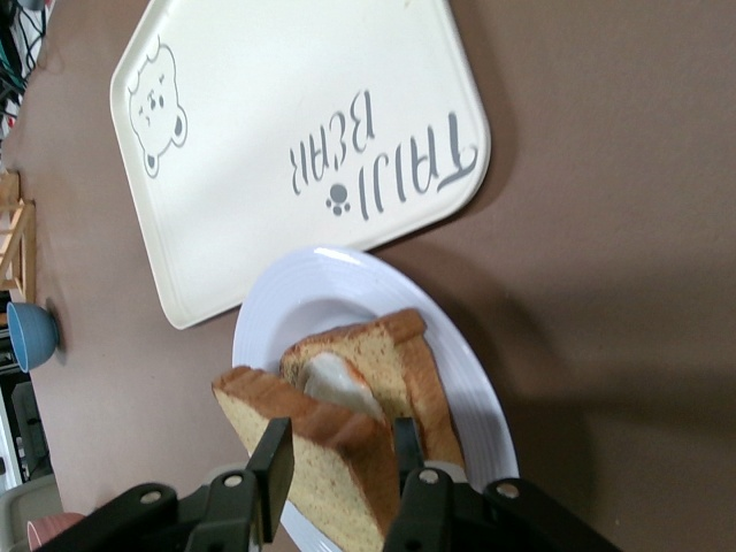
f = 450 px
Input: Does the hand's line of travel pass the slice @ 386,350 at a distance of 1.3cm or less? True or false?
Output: false
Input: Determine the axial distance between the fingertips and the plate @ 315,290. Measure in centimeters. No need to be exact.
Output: The plate @ 315,290: 10cm.
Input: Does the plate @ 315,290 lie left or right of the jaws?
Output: That's left.
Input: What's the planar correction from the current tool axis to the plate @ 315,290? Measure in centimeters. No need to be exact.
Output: Shift 2cm left and 4cm up.
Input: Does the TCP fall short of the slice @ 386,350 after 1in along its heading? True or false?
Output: true
